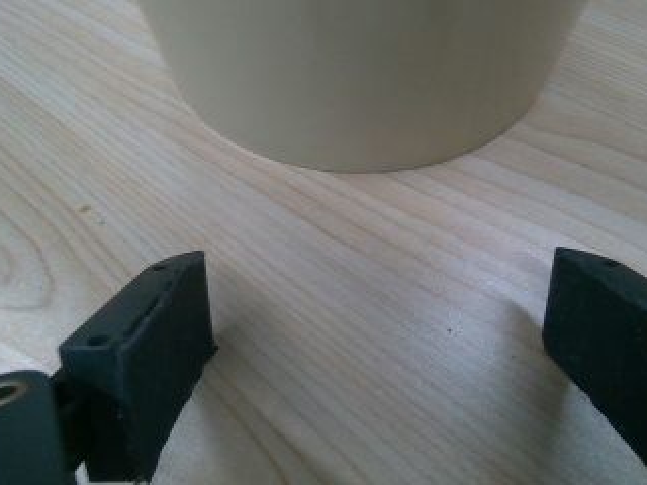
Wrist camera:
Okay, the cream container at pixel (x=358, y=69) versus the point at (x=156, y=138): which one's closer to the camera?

The cream container at pixel (x=358, y=69).

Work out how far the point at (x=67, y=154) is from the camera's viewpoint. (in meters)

0.13 meters.

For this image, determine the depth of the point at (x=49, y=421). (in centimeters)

5 centimeters.

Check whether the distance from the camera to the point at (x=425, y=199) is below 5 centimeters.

Nope.

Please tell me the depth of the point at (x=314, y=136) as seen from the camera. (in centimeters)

12 centimeters.

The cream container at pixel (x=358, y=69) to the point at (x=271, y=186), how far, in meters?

0.04 meters.

